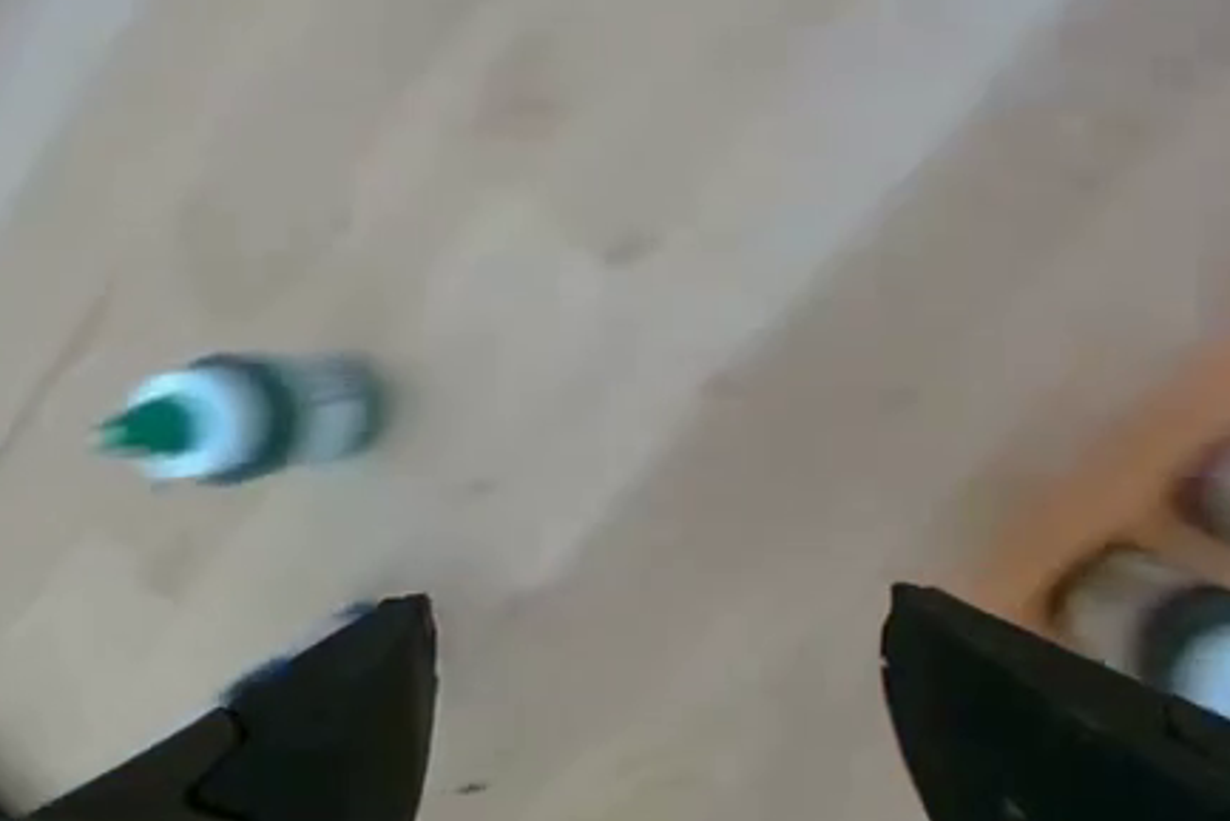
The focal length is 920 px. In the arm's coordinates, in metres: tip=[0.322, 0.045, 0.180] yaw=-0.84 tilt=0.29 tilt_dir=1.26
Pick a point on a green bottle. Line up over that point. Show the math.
Green bottle: pixel (240, 416)
Where the gripper would land: (690, 455)
Offset right in the image: about -0.111 m
Offset up in the image: about 0.017 m
Image right, in the arm's axes = (cos(yaw), sin(yaw)) = (cos(-0.84), sin(-0.84)) = (0.667, -0.745)
Image up, in the arm's axes = (-sin(yaw), cos(yaw)) = (0.745, 0.667)
Move = offset right * image right + offset up * image up = -0.111 * (0.667, -0.745) + 0.017 * (0.745, 0.667) = (-0.061, 0.094) m
Goal = tip + move = (0.322, 0.045) + (-0.061, 0.094) = (0.261, 0.139) m
Distance to move = sqrt((-0.061)^2 + 0.094^2) = 0.112 m
Lined up to begin with (within 0.02 m)? 0.112 >= 0.02, so no
